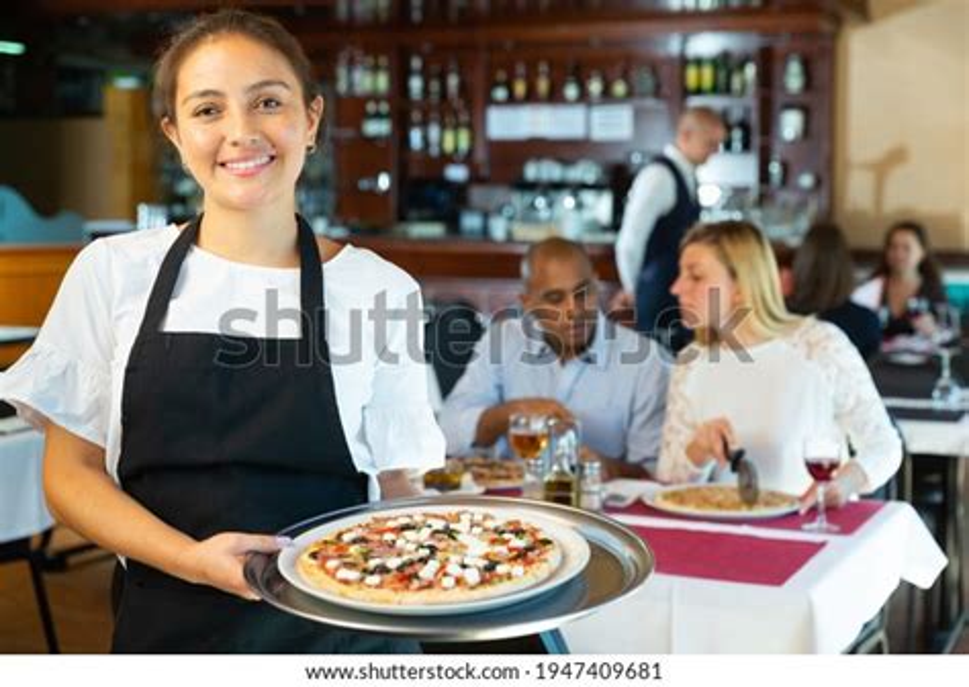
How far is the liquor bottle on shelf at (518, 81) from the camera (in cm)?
828.1
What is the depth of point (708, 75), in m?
7.82
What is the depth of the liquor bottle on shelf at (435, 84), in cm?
846.1
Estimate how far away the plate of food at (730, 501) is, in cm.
220.9
